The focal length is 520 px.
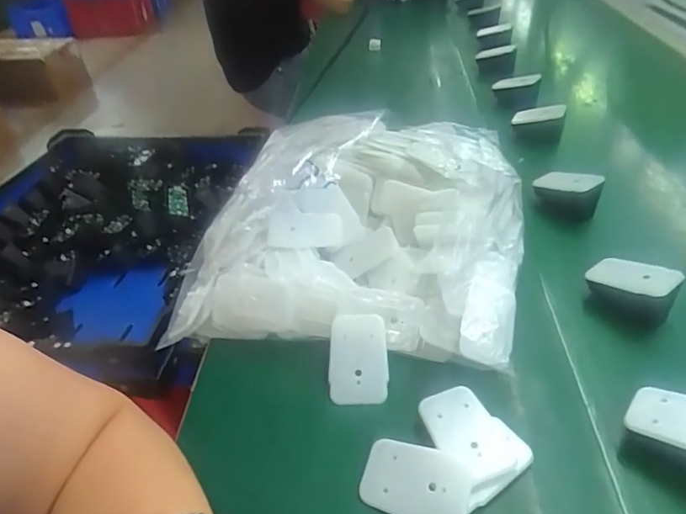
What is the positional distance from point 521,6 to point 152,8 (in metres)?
1.781

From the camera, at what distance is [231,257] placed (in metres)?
0.448

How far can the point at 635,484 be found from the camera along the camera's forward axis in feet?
1.096

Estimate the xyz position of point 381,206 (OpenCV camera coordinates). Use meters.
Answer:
(0.038, -0.049, 0.501)

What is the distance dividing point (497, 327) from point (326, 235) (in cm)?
17.7

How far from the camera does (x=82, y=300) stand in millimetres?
766

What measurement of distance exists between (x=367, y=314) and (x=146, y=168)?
65.2 cm

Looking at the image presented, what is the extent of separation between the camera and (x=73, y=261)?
77.8 cm

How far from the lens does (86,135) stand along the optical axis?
97.6 cm

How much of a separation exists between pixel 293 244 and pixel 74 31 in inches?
91.45

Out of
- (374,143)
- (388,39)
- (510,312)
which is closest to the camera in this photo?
(510,312)

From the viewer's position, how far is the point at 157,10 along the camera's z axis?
7.291 feet

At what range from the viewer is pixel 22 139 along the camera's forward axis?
6.204ft

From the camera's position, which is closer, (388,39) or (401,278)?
(401,278)

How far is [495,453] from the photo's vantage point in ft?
1.089

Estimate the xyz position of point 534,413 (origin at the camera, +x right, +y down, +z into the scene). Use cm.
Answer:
(13.9, 11.3, 37.2)

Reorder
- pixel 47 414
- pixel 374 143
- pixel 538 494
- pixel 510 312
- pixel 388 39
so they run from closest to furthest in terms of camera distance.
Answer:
pixel 47 414 < pixel 538 494 < pixel 510 312 < pixel 374 143 < pixel 388 39

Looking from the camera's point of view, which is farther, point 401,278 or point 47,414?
point 401,278

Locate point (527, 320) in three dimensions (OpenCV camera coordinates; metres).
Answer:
(0.160, 0.055, 0.445)

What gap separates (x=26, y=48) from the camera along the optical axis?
189.3 centimetres

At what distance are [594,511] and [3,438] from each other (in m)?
0.336

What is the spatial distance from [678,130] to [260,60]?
103.7 centimetres

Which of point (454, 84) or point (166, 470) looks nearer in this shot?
point (166, 470)
